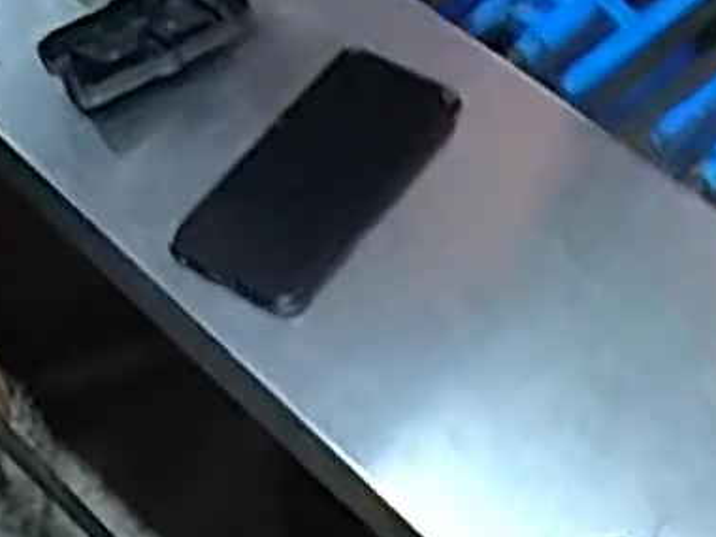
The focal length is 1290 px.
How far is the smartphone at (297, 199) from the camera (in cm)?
66.9
